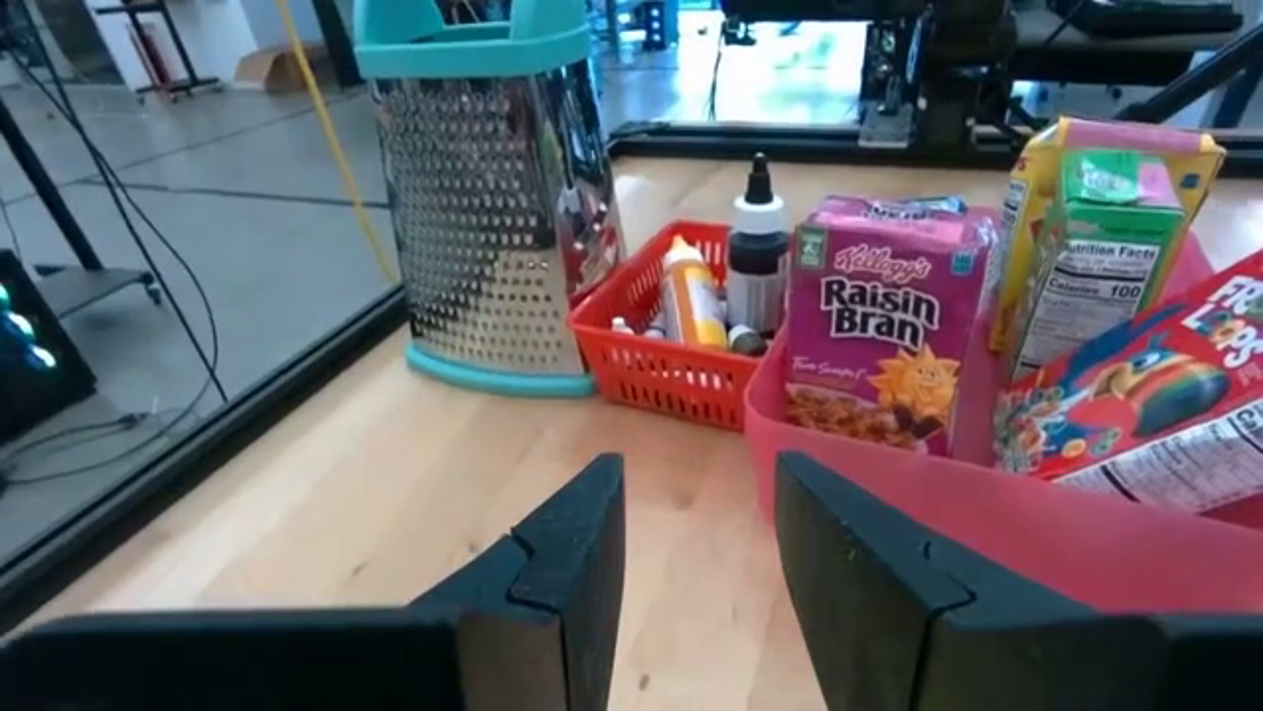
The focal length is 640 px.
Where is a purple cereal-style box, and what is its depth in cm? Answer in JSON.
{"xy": [896, 259], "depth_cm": 24.3}
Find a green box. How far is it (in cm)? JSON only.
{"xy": [1112, 236], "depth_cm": 25.4}
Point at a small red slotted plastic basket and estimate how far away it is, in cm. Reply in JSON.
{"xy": [660, 376], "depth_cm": 33.7}
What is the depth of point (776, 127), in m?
0.780
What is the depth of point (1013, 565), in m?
0.230
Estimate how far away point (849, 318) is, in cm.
26.4
